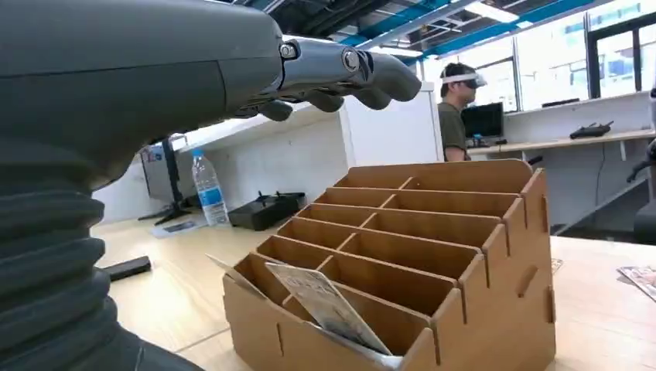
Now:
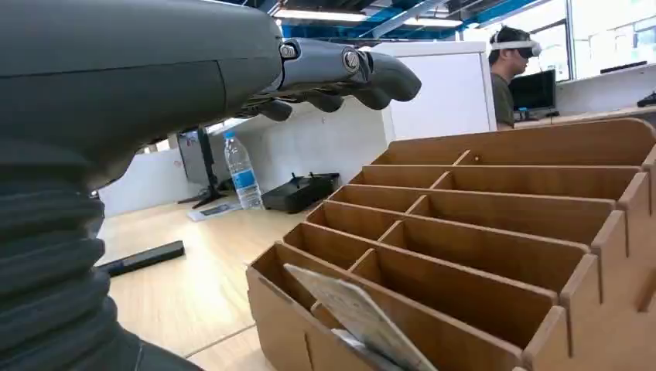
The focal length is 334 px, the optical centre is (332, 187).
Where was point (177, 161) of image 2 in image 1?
[140, 177]
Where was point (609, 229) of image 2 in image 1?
[494, 236]
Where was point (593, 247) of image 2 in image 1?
[483, 249]
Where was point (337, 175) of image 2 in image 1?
[303, 195]
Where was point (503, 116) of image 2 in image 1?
[457, 142]
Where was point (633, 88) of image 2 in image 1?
[567, 122]
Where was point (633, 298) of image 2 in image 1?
[514, 287]
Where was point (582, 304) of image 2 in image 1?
[473, 287]
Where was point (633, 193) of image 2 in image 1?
[511, 212]
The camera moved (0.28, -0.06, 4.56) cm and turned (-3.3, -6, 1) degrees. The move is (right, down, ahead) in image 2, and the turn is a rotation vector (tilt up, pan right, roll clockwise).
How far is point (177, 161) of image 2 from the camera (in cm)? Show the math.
Match in image 1: (140, 177)
Lens distortion: small
With the camera's turn undone = (140, 177) rotated by (3.3, 6, -1) degrees = (183, 162)
Shift in x = 183 - 177 = 6 px, too small to triangulate
Estimated depth ≈ 146.1 cm
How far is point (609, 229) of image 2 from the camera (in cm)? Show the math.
Match in image 1: (494, 236)
Lens distortion: small
With the camera's turn undone = (494, 236) rotated by (3.3, 6, -1) degrees = (539, 216)
Shift in x = 539 - 609 = -70 px
Pixels from centre = 539 - 332 = 207 px
Depth = (focal length × move right - pixels from centre × move ahead) / shift = (334 × 0.28 - 207 × 4.56) / (-70) = (93.52 - 943.92) / (-70) = -850.4 / (-70) = 12.1 cm
